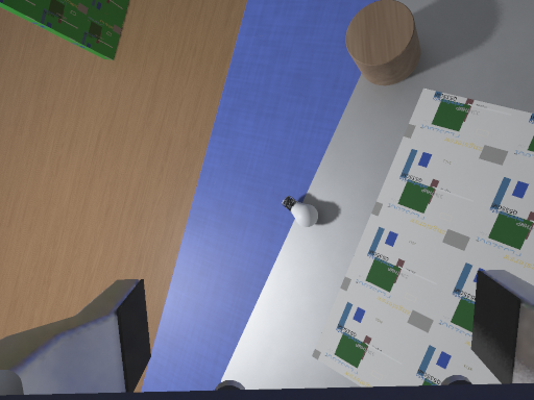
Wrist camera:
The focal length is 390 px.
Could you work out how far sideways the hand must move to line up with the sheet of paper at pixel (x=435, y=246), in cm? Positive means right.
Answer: +14.5
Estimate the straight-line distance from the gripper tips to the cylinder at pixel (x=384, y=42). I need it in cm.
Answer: 31.6
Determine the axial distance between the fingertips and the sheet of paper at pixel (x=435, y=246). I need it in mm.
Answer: 253
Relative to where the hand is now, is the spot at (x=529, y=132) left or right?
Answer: right
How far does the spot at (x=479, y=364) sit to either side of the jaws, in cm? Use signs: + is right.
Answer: +17.4
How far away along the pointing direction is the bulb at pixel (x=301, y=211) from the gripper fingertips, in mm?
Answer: 296
